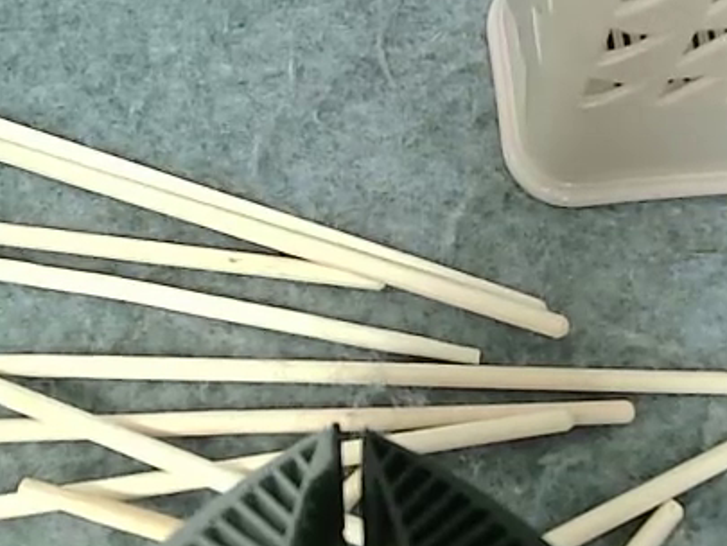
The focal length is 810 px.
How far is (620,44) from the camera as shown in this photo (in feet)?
0.521

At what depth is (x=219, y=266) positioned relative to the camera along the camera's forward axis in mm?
212

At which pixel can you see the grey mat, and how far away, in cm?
(133,11), 24.6 cm

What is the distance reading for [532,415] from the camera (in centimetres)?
19.0

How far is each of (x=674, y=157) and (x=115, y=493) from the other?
0.157 metres

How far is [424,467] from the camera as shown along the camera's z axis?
0.119 metres

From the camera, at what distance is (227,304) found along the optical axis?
0.683ft

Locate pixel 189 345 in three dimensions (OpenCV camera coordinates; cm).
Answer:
(-4.3, 1.8, 20.7)

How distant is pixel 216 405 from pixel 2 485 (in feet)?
0.173

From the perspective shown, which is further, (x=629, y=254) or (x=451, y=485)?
(x=629, y=254)

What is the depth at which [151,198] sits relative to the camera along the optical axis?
0.220 meters

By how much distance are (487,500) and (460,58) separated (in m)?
0.153

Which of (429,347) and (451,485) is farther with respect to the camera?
(429,347)

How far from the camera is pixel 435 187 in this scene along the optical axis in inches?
8.57

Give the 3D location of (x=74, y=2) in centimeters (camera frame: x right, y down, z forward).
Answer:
(-8.2, -7.7, 24.9)

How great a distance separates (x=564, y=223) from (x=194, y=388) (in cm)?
10.4

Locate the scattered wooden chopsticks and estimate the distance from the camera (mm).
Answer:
[367,376], 199 mm

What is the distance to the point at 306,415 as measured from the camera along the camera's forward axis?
196 millimetres
